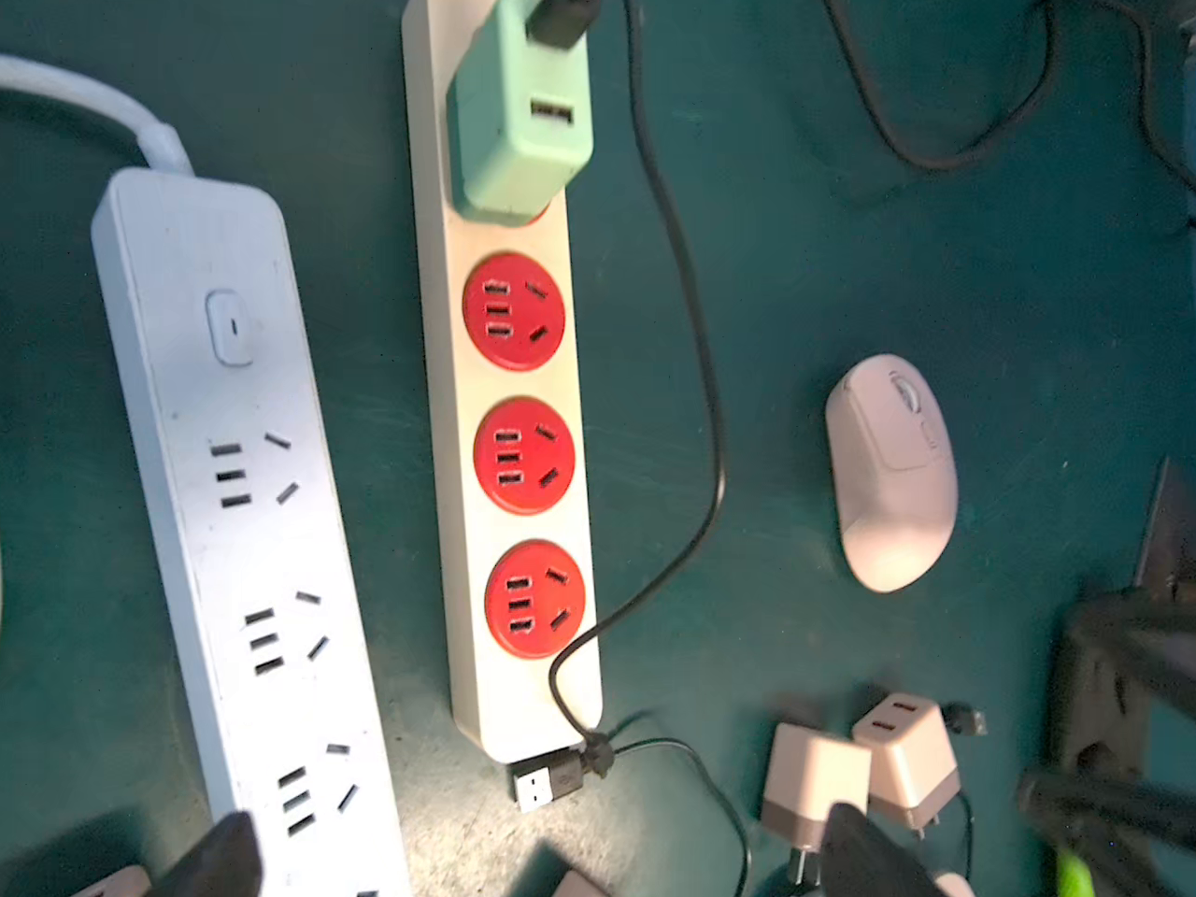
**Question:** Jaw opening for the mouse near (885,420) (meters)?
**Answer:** 0.054 m.

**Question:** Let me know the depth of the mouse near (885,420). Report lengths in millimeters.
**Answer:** 285 mm.

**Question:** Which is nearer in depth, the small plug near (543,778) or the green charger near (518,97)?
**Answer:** The green charger.

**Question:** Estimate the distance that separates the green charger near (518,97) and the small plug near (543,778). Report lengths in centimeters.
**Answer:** 20.5 cm.

